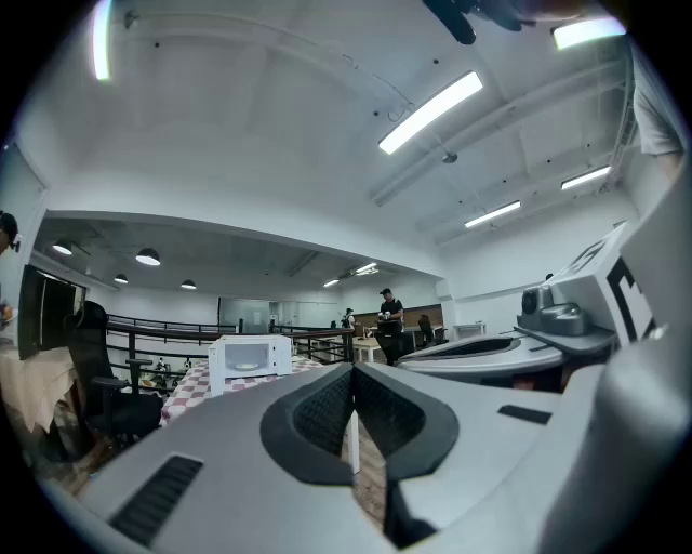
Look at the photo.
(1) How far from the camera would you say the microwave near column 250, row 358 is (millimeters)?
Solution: Around 1067 millimeters.
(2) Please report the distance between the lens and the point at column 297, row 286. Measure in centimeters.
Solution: 609.9 centimeters from the camera.
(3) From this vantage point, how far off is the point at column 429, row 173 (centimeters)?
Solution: About 251.3 centimeters.
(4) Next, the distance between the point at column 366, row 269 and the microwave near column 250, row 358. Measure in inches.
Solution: My estimate is 187.2 inches.
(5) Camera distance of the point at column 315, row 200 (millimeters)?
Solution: 2374 millimeters from the camera.
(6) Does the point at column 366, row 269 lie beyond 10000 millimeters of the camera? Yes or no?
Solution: no
